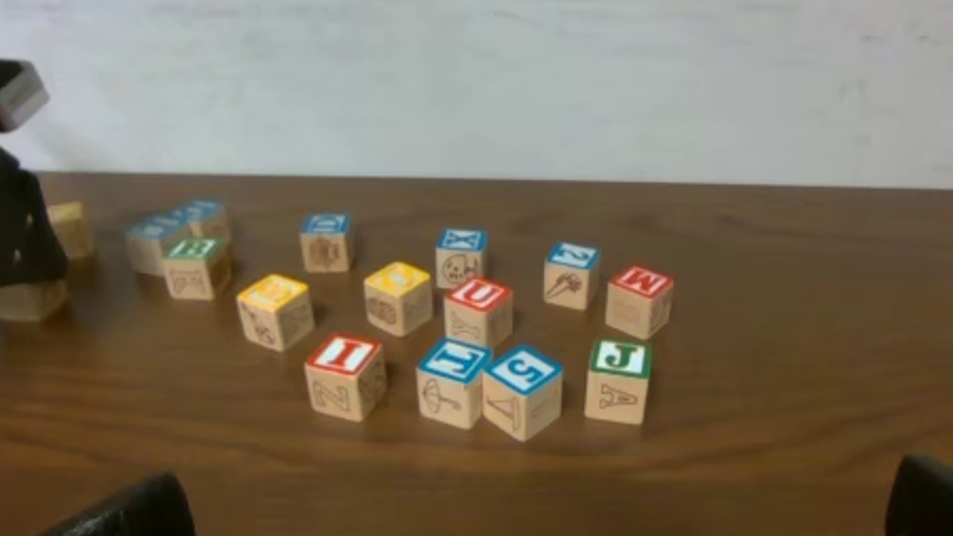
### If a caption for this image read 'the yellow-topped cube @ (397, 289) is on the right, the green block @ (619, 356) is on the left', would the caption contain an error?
Yes

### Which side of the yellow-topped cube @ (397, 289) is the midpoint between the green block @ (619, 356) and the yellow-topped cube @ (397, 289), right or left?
Right

